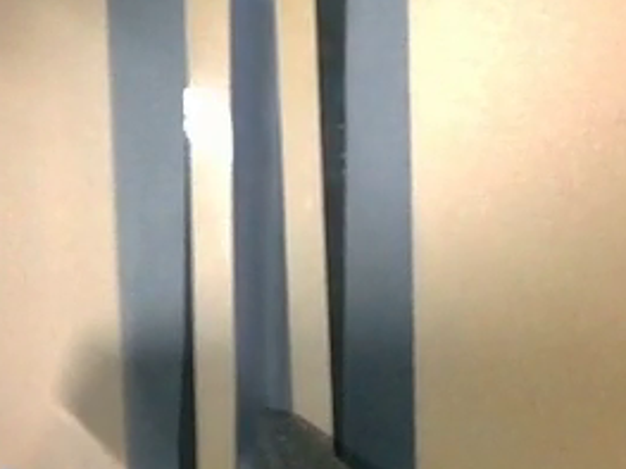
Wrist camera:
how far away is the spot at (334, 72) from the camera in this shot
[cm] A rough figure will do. 13 centimetres.
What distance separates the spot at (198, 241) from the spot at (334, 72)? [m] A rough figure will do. Roughly 0.03 metres.
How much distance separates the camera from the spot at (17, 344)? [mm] The spot at (17, 344) sits about 161 millimetres away.
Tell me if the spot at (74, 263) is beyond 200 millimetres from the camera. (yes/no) no
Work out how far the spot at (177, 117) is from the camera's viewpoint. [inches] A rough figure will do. Roughly 6 inches from the viewpoint.
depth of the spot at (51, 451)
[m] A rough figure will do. That's 0.16 metres.
